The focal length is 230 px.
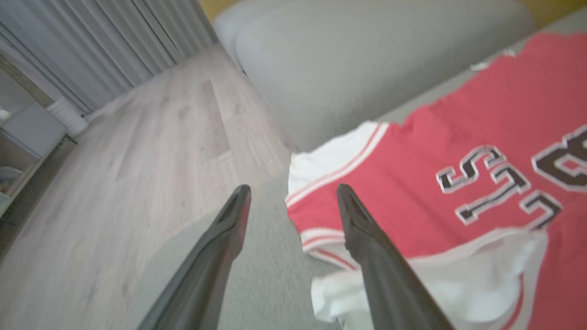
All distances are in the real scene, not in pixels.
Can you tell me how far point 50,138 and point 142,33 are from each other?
1592mm

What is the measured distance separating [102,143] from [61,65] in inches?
63.16

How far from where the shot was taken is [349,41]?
0.532 metres

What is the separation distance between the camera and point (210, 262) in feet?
0.218

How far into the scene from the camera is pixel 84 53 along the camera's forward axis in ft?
8.248

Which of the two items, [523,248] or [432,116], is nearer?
[523,248]

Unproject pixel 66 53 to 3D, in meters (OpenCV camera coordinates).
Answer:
(-2.559, -1.267, 2.446)

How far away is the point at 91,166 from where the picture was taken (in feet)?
5.146

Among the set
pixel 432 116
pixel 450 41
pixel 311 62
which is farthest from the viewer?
pixel 311 62

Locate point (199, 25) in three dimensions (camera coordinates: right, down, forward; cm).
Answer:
(-116.8, -173.0, 281.9)

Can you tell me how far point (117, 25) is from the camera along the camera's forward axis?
250.6 cm

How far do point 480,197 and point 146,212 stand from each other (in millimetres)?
1132

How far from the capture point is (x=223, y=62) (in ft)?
7.035

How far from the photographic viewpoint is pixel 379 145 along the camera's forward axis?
0.856 feet

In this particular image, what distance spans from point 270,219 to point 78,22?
3.518m

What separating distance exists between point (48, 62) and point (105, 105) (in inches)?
26.80

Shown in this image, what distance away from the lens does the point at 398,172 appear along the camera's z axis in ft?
0.732

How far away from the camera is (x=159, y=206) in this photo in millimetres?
963

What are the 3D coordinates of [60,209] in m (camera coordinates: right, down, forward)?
(-1.397, 0.267, 1.277)

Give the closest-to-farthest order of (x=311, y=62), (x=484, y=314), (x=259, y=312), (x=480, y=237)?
(x=484, y=314) < (x=480, y=237) < (x=259, y=312) < (x=311, y=62)

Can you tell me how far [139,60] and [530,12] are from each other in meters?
3.473

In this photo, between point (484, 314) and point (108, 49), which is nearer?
point (484, 314)

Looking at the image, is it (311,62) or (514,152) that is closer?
(514,152)
